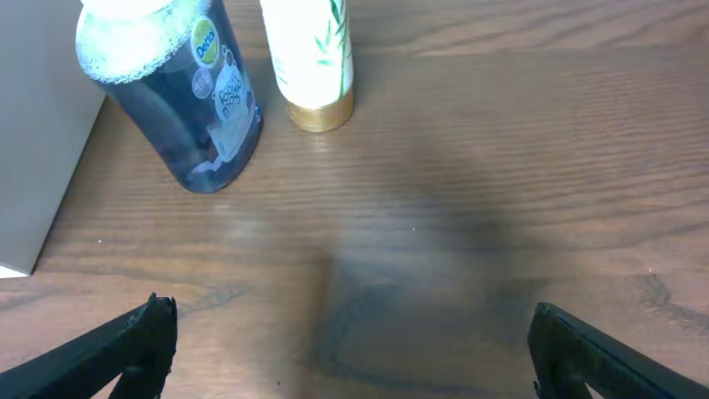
Q: What's the distance from my viewpoint to the bottle located at column 158, row 55? Answer in inches. No need to be exact. Answer in a sentence.
A: Measured from the camera, the bottle located at column 158, row 55 is 6 inches away.
Q: Which direction and how far sideways to align the fingertips with the bottle located at column 158, row 55? Answer in inches. No need to be exact. Answer in a sentence.
A: The TCP must translate sideways to align with the bottle located at column 158, row 55, by 3 inches to the left.
Q: The bottle located at column 158, row 55 - up or down from the tool axis in the wrist image? Answer in a sentence.
A: The gripper, to aim squarely at the bottle located at column 158, row 55, must move in the image up.
